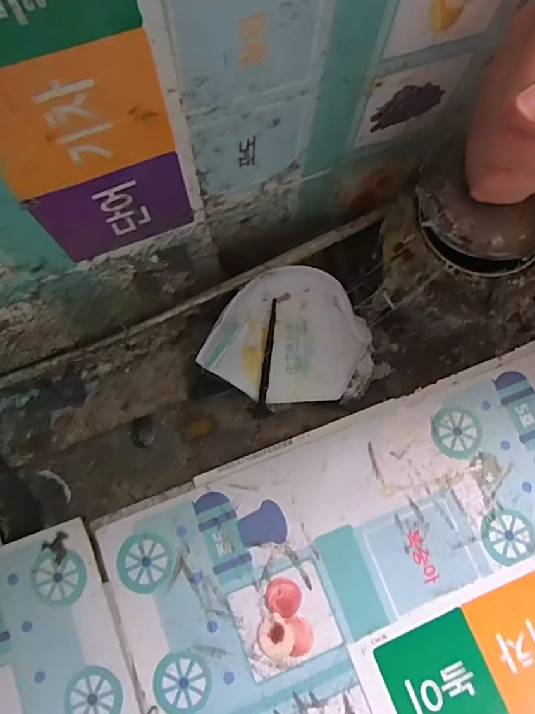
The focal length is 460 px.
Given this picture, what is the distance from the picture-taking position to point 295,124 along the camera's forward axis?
272mm

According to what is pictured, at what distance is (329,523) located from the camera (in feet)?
1.14

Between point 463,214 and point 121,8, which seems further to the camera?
point 463,214

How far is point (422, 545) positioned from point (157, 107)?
1.104 feet

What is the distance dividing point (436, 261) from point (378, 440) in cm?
15.1

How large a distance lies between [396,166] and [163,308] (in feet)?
0.72

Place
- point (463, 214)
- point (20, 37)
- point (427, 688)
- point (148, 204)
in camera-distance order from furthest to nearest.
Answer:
point (427, 688) > point (148, 204) > point (463, 214) > point (20, 37)

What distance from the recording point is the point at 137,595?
0.33 m

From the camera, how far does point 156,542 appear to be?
0.34 meters

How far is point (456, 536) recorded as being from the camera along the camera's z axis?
34.9 cm

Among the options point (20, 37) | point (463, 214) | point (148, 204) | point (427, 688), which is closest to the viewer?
point (20, 37)

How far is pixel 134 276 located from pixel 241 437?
0.15 m

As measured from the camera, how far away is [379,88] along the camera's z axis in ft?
0.89

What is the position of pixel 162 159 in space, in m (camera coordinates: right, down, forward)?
(-0.058, -0.109, 0.253)

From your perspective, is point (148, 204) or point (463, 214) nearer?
point (463, 214)

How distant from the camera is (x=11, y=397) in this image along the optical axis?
0.38 meters

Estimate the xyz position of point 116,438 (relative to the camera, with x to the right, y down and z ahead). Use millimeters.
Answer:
(-122, 66, 369)

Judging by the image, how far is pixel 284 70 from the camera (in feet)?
0.77

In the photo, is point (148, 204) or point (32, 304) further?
point (32, 304)

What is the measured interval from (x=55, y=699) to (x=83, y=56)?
1.283ft

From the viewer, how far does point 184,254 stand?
13.70 inches

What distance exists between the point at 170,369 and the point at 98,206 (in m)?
0.15

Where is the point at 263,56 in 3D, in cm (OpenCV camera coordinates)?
(-0.2, -14.5, 22.0)
